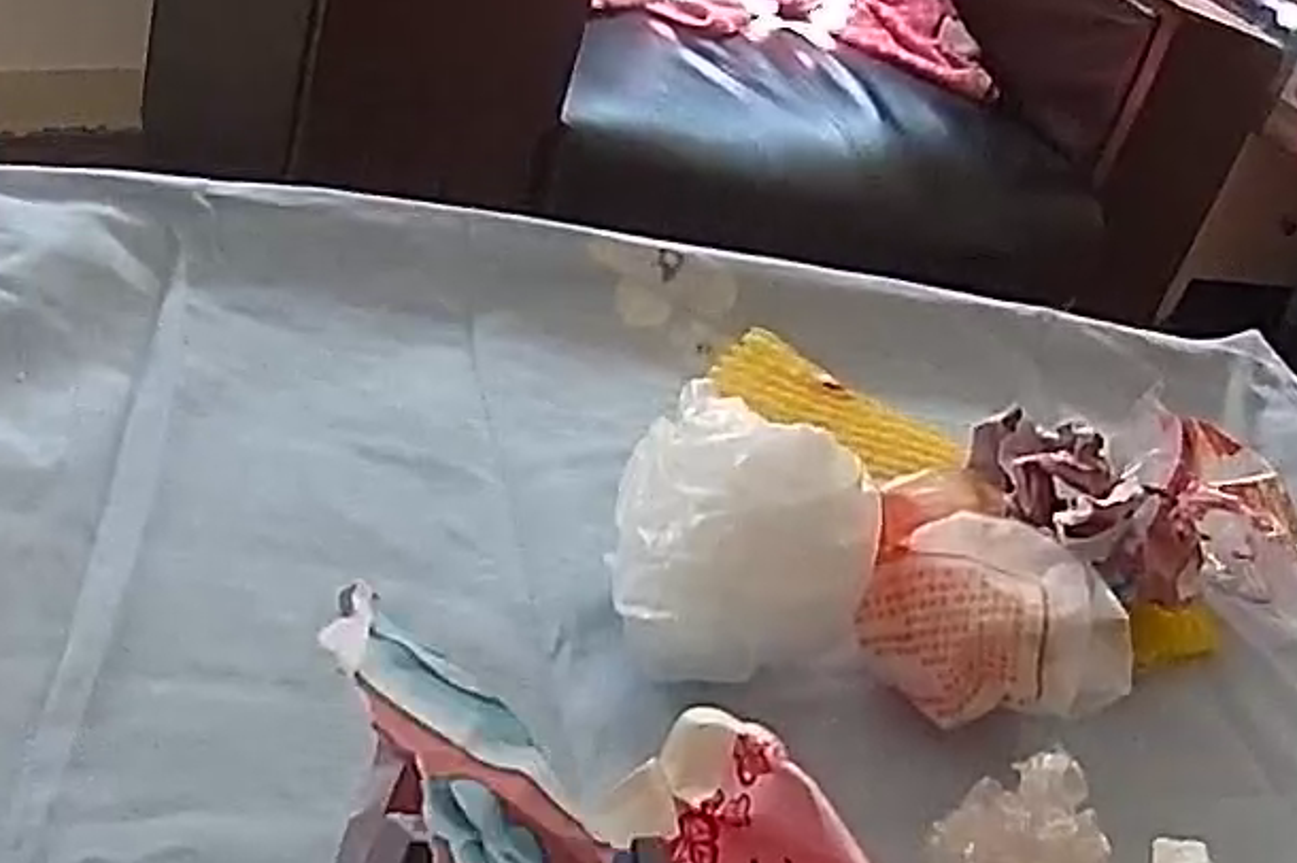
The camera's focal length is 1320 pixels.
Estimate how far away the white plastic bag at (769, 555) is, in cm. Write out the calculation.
True span ~ 5.7 cm
Endpoints: (616, 509), (864, 584)
Apparent span = sqrt((864 - 616)**2 + (584 - 509)**2) = 259 px
Distance = focal length * true span / apparent span = 1320 * 5.7 / 259 = 29.1 cm
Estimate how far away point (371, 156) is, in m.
0.842
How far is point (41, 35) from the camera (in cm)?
138.1
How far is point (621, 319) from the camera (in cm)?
40.0
